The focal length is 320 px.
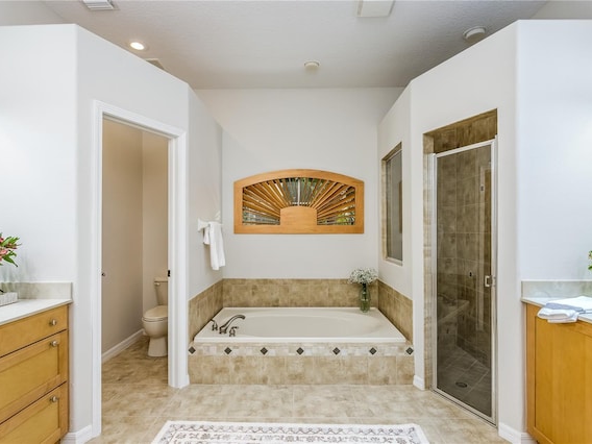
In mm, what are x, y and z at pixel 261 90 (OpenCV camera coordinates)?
(-397, -1497, 3656)

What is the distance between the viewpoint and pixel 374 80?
11.3 feet

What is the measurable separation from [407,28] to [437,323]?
91.7 inches

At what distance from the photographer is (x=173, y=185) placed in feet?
8.50

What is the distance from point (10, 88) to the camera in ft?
6.27

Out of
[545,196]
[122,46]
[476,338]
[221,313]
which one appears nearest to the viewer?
[545,196]

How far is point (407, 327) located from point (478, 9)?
2.50 metres

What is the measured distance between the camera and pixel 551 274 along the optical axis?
194 centimetres

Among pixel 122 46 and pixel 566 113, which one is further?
pixel 122 46

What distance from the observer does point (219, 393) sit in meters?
2.51

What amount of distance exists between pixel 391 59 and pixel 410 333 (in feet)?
8.06

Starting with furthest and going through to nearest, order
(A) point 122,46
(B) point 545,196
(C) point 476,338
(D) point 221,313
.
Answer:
(D) point 221,313 → (A) point 122,46 → (C) point 476,338 → (B) point 545,196

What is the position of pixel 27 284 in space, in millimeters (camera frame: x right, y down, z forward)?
(-1579, 365, 1894)

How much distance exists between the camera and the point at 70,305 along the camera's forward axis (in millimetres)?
1907

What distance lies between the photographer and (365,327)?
3.17 m

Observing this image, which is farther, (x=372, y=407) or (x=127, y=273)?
(x=127, y=273)

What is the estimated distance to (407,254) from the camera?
276 centimetres

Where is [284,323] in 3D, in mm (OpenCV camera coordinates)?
(-127, 1068, 3385)

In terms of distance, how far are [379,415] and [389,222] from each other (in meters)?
1.85

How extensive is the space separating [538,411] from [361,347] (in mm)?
1176

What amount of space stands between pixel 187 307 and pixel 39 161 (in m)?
1.43

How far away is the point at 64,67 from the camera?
1.90 metres

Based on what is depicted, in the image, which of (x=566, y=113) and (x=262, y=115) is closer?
(x=566, y=113)
